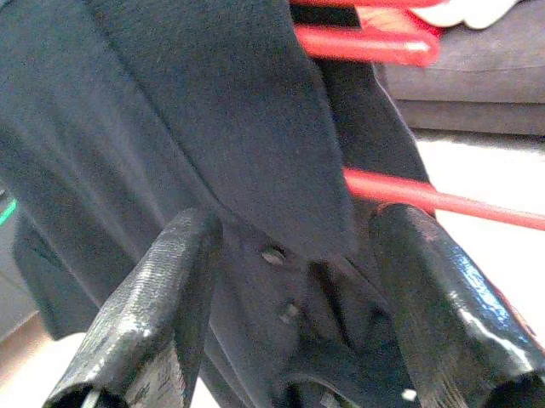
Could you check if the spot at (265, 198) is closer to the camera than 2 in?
no
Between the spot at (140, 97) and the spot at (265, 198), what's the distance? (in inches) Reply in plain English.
A string stretched from the spot at (140, 97) to the spot at (265, 198) would measure 2.0 in.
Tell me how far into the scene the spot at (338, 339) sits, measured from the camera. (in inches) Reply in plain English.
From the viewpoint of this photo, the spot at (338, 339) is 7.5 in away.
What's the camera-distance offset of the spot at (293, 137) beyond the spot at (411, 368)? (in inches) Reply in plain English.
Subtracting the depth of the spot at (411, 368) from that of the spot at (293, 137) gives 1.1 in.
